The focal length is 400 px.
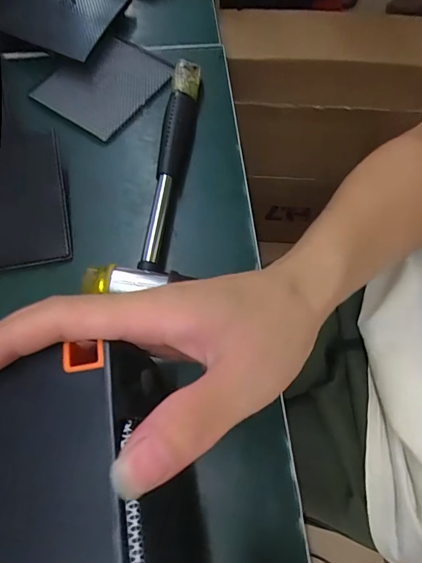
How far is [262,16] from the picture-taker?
82.3 centimetres

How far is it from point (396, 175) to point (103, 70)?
0.292 metres

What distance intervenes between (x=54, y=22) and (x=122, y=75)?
7.73 inches

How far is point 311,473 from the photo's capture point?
40.5 cm

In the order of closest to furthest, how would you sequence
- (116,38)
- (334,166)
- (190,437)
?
1. (190,437)
2. (116,38)
3. (334,166)

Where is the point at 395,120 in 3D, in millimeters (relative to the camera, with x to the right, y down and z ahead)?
(263, -230, 570)

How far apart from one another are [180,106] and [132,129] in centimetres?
5.0

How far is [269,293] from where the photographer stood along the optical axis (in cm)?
18.9

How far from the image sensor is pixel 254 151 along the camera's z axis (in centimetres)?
63.4

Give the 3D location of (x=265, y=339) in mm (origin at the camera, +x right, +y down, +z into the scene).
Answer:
(23, 25, 171)

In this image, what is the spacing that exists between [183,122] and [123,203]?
0.302ft

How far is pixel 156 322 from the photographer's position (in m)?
0.165

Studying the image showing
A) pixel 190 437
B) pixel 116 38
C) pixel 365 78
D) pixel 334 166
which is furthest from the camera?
pixel 365 78

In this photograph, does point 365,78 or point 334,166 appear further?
point 365,78

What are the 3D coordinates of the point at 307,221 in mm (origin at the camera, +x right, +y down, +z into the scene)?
(196, -122, 812)

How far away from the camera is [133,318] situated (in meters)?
0.163

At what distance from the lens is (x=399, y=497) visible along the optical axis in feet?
1.244

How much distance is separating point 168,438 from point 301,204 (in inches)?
26.49

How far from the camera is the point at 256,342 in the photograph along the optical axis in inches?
6.64

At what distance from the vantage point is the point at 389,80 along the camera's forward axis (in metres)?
0.840

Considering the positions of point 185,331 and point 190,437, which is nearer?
point 190,437

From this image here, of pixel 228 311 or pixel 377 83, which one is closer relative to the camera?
pixel 228 311

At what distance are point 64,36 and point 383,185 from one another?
44.9 cm
